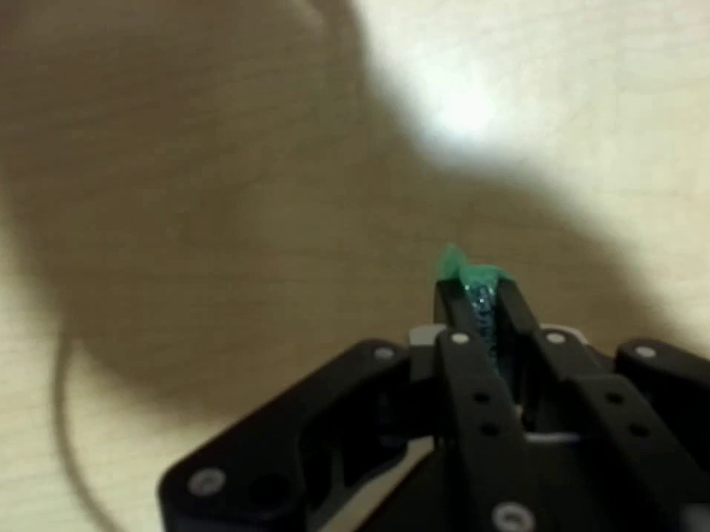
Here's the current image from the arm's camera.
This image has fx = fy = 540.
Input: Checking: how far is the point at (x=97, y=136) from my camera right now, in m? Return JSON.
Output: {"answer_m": 0.220}
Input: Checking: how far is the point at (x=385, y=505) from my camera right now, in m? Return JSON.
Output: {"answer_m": 0.084}
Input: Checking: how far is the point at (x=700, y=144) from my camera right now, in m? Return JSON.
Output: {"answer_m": 0.201}
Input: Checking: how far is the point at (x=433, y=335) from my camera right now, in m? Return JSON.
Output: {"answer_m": 0.137}
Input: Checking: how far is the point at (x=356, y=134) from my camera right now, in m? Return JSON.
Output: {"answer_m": 0.212}
